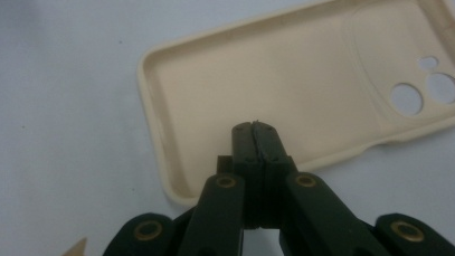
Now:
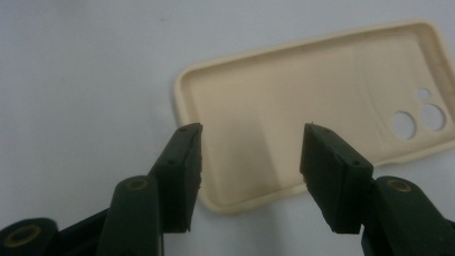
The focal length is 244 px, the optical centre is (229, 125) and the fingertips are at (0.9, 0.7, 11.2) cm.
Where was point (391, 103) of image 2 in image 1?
[391, 75]
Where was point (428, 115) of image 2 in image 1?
[438, 86]
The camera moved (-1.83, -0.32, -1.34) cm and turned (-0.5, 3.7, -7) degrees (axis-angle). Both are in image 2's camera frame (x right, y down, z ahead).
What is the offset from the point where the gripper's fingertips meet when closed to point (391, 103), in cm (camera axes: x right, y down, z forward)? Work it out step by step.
Same point in image 1: (391, 75)
Lens distortion: small
Without the rotation = (391, 75) rotated by (0.5, -3.7, 7) degrees = (374, 93)
Shift in x = 374 - 391 = -17 px
Pixels from centre = 374 - 229 = 145 px
Depth = (focal length * move right - pixels from centre * move ahead) / shift = (244 * (-1.83) - 145 * (-1.34)) / (-17) = (-446.52 - (-194.3)) / (-17) = -252.22 / (-17) = 14.8 cm
Right of the camera = (x - centre x) * depth / focal length = (391 - 229) * 14.8 / 244 = 9.8 cm
Down from the camera = (y - centre y) * depth / focal length = (103 - 125) * 14.8 / 244 = -1.3 cm
From the fingertips = (right, down, depth) - fingertips = (9.8, -1.3, 14.8) - (0.9, 0.7, 11.2) = (8.9, -2.0, 3.6) cm
Between the fingers? no
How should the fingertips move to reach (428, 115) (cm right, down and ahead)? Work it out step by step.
Same point in image 1: (438, 86)
Lens distortion: small
Without the rotation = (438, 86) rotated by (0.5, -3.7, 7) degrees = (415, 109)
Shift in x = 415 - 428 = -13 px
Pixels from centre = 415 - 229 = 186 px
Depth = (focal length * move right - pixels from centre * move ahead) / shift = (244 * (-1.83) - 186 * (-1.34)) / (-13) = (-446.52 - (-249.24)) / (-13) = -197.28 / (-13) = 15.2 cm
Right of the camera = (x - centre x) * depth / focal length = (428 - 229) * 15.2 / 244 = 12.4 cm
Down from the camera = (y - centre y) * depth / focal length = (115 - 125) * 15.2 / 244 = -0.6 cm
From the fingertips = (right, down, depth) - fingertips = (12.4, -0.6, 15.2) - (0.9, 0.7, 11.2) = (11.5, -1.3, 4.0) cm
Between the fingers? no
